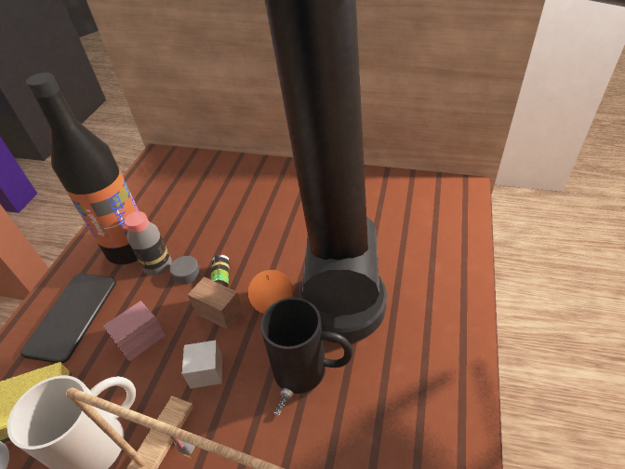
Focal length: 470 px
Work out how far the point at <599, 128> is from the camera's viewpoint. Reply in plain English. The photo places the point at <599, 128> at a depth of 221cm.
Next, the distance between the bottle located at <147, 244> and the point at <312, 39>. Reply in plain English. The real-world distance between the bottle located at <147, 244> and the point at <312, 39> is approximately 45cm.
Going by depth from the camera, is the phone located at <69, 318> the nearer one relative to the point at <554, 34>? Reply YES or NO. YES
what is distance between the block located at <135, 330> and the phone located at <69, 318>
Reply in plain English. The direct distance between the block located at <135, 330> and the phone located at <69, 318> works out to 14cm.
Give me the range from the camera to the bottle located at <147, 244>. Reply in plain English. The depth of the bottle located at <147, 244> is 70cm.
